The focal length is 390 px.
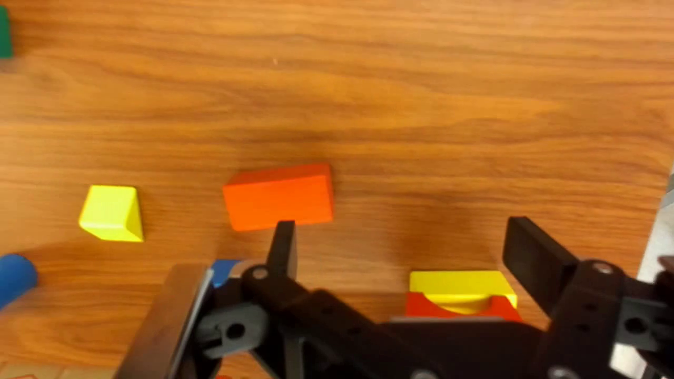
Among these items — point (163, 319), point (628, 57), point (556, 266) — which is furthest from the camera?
point (628, 57)

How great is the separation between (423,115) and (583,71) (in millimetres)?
92

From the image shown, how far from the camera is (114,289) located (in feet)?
0.935

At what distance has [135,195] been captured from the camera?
0.255 meters

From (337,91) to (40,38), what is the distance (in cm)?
17.7

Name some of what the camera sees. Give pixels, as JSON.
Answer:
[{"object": "cube", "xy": [223, 271]}]

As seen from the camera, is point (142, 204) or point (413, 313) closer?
point (413, 313)

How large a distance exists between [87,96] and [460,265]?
0.264 m

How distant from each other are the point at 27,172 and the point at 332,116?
206mm

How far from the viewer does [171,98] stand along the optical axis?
23.5 cm

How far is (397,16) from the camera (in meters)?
0.215

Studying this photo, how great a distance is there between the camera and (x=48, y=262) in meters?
0.279

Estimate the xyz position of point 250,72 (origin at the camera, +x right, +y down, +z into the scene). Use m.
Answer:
(-0.050, -0.069, 0.228)

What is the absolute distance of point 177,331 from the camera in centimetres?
9.0

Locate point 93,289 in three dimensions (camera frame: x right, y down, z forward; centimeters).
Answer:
(-17.9, 7.4, 28.6)

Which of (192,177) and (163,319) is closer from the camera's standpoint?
(163,319)

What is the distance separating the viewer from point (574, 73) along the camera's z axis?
22.0 cm

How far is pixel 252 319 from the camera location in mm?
110
